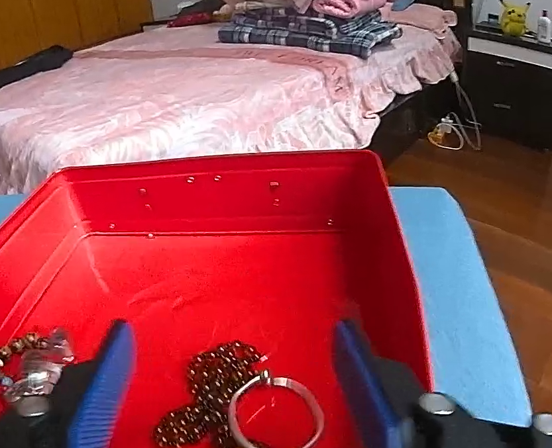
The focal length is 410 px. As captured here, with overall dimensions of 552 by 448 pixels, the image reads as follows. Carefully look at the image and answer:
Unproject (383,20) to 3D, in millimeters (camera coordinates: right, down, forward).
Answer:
(396, -717, 1284)

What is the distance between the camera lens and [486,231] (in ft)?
3.635

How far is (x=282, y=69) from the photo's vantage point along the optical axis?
990 millimetres

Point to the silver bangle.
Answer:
[277, 421]

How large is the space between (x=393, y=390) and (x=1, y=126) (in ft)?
3.633

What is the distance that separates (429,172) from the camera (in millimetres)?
1421

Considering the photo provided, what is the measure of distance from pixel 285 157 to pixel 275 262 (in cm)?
7.3

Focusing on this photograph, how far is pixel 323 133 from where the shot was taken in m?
1.017

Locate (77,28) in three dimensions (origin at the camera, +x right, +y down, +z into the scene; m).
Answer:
(-1.579, -1.609, 2.761)

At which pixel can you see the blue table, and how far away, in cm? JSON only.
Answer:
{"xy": [466, 292], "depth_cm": 24.8}

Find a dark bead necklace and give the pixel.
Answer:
(214, 385)

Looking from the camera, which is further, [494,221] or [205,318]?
[494,221]

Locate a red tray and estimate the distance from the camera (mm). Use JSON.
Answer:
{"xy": [401, 261], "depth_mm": 177}

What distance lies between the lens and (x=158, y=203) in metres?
0.301

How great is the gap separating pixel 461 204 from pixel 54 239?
1235 mm

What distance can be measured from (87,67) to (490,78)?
5.479 feet

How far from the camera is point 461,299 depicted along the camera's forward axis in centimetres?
24.4

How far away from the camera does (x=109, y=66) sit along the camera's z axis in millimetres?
1273

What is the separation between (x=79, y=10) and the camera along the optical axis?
8.896 ft

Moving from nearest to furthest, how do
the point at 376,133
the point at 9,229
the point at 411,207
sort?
the point at 9,229 < the point at 411,207 < the point at 376,133

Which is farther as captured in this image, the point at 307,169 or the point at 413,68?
the point at 413,68
